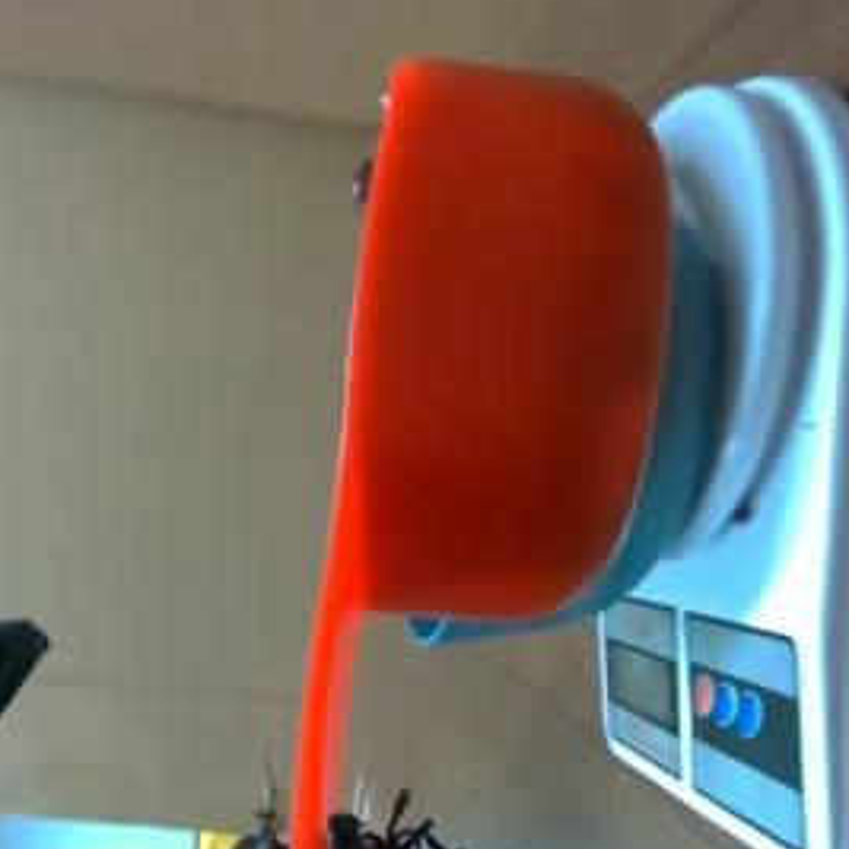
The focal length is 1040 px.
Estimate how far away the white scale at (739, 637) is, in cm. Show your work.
Real size ~ 21.1 cm
Edges: (732, 833), (768, 77)
Size in pixels = sqrt((768 - 732)**2 + (833 - 77)**2) = 757 px
Distance = focal length * real size / size in pixels = 1040 * 21.1 / 757 = 29.0 cm
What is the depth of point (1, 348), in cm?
104.9
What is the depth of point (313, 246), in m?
1.079
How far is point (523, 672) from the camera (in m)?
0.570
